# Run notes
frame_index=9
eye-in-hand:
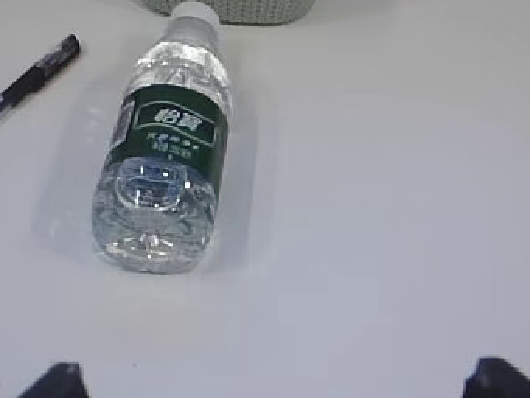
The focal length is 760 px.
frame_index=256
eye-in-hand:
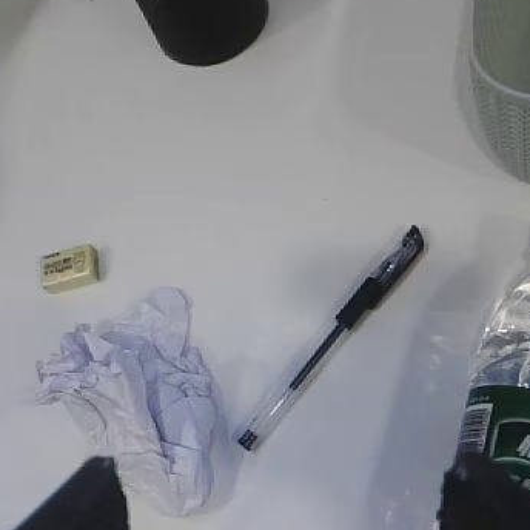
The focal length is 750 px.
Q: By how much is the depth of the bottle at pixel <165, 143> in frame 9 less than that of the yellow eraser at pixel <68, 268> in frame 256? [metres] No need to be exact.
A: 0.08 m
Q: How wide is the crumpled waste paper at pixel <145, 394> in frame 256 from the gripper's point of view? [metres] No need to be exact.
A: 0.07 m
